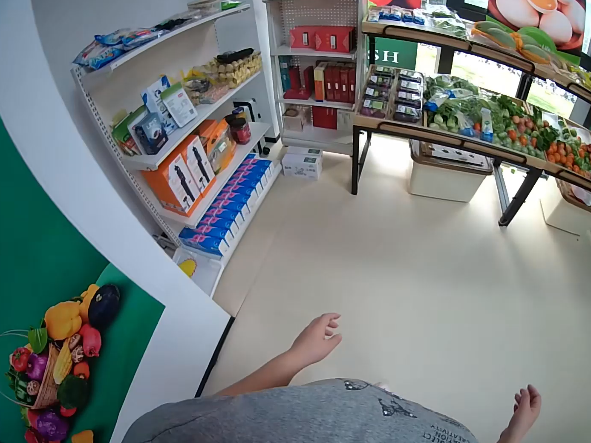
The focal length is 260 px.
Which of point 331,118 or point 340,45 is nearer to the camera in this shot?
point 340,45

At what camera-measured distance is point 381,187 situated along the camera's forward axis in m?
1.808

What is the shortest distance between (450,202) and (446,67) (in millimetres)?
953

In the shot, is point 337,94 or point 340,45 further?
point 337,94

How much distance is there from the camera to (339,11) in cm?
136.4

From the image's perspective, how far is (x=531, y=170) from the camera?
1.094 meters

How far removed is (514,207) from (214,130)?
1979mm

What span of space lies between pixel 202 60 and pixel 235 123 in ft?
1.459

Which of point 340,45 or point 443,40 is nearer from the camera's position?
point 443,40

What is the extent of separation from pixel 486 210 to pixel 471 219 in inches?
6.04

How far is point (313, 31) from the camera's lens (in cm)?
141.7

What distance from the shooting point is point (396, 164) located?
191.2cm

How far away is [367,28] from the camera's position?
1.106m

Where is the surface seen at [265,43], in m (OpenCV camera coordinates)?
(-0.249, -1.270, 1.575)

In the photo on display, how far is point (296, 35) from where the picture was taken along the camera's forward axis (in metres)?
1.505

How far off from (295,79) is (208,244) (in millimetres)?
1430

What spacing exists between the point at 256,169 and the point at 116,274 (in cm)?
123.9

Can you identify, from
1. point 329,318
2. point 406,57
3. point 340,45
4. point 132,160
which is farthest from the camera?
point 406,57

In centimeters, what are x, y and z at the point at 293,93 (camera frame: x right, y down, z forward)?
(-3.4, -101.0, 190.4)

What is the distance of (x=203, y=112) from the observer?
1072 mm

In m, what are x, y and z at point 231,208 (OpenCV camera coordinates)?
(-0.380, -0.075, 1.527)

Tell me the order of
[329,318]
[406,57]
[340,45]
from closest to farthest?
1. [329,318]
2. [340,45]
3. [406,57]

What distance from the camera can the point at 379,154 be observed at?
1.993m
